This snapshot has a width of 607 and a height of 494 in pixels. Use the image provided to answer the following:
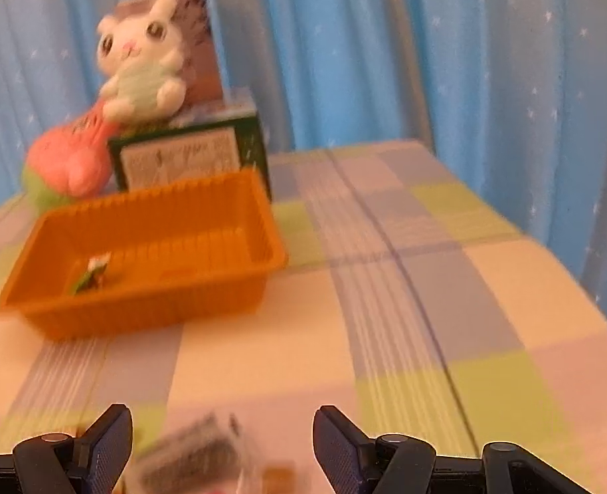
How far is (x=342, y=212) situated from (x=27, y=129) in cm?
82.9

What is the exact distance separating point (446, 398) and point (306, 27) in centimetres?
75.6

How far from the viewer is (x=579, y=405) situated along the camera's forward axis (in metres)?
0.32

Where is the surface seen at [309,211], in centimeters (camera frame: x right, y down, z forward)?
(0.8, -4.5, 63.9)

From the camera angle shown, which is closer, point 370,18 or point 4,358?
point 4,358

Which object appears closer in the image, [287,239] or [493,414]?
[493,414]

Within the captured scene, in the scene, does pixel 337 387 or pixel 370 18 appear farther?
pixel 370 18

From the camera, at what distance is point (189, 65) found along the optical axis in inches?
27.38

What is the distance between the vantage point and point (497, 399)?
335mm

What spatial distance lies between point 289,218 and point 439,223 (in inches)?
7.33

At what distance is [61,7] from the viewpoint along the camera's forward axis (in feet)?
2.85

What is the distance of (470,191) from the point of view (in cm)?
65.5

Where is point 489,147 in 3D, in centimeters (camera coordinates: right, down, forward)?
(37.8, -20.2, 94.1)

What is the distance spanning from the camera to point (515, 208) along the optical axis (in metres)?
0.95

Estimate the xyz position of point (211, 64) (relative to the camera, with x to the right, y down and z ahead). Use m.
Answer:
(-0.130, -0.276, 0.707)

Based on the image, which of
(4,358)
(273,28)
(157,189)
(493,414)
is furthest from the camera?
(273,28)

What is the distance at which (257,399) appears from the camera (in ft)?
1.18

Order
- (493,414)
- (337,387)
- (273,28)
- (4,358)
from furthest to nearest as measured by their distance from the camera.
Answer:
(273,28), (4,358), (337,387), (493,414)

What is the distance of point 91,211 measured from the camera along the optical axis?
0.55m

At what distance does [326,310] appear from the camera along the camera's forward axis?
17.89 inches

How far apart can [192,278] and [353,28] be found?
667 mm

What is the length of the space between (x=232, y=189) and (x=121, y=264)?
0.16m

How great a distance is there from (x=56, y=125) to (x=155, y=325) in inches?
29.95
